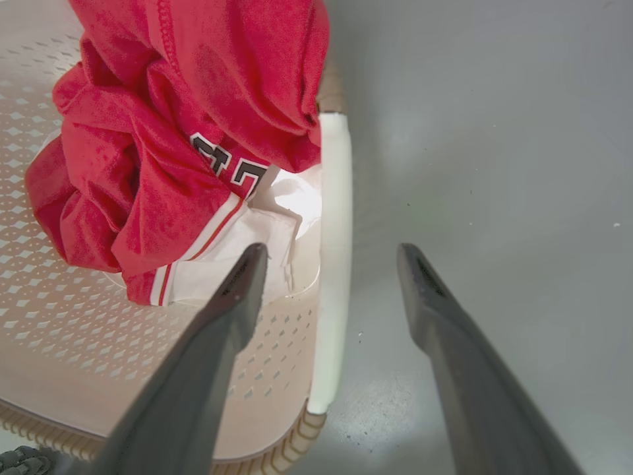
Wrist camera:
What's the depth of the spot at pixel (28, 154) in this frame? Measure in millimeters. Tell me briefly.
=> About 293 millimetres from the camera.
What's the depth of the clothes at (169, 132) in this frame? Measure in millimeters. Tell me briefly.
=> About 221 millimetres from the camera.
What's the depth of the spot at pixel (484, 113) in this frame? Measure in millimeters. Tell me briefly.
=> About 234 millimetres from the camera.
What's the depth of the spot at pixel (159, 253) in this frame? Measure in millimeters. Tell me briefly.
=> About 248 millimetres from the camera.
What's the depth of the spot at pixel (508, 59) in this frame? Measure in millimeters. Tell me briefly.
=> About 224 millimetres from the camera.
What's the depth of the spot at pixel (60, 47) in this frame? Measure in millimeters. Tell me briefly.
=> About 245 millimetres from the camera.
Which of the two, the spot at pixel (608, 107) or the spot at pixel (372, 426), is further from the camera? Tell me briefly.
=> That would be the spot at pixel (372, 426).
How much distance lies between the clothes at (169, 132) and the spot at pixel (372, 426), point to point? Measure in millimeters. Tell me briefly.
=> Estimated: 302 millimetres.
